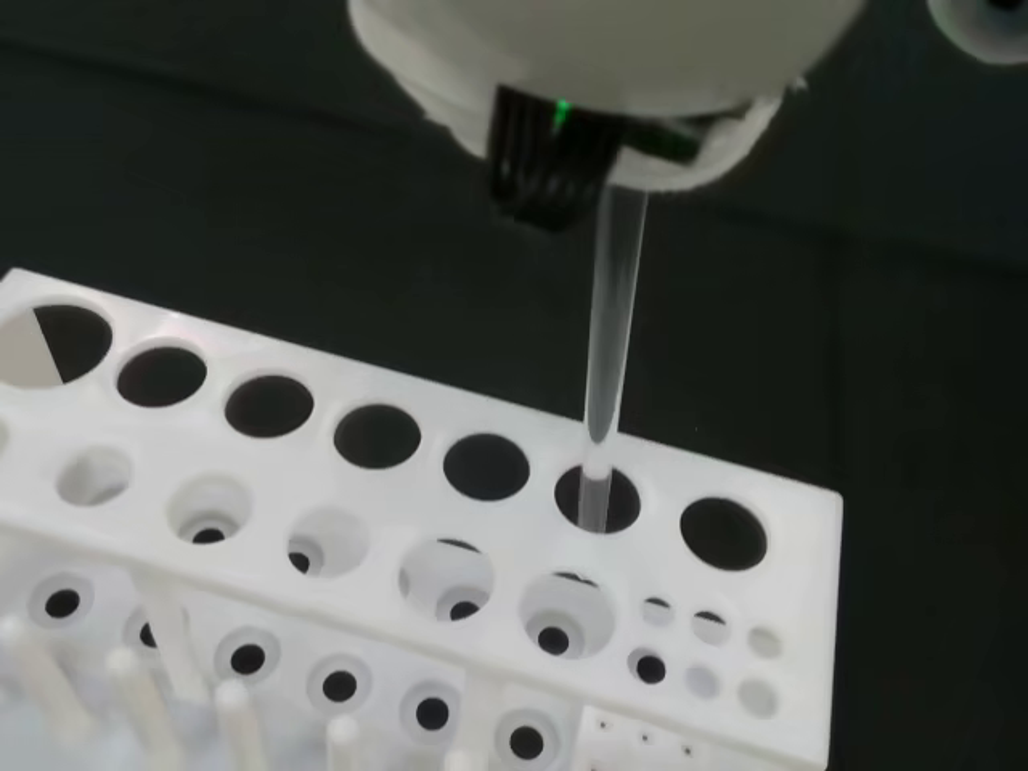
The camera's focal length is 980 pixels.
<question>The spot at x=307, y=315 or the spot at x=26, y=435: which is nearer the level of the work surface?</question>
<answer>spot at x=307, y=315</answer>
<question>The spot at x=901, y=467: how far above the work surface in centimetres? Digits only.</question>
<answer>0.0</answer>
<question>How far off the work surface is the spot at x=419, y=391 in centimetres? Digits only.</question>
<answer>8.6</answer>
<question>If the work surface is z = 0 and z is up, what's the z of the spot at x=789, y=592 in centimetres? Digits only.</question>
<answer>8.7</answer>
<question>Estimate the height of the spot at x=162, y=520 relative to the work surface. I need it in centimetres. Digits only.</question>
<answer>8.6</answer>
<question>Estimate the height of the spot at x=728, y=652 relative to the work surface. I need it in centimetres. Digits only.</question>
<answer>8.6</answer>
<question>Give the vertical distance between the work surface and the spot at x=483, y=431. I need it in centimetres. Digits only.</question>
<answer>8.6</answer>
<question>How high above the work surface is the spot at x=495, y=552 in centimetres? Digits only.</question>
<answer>8.6</answer>
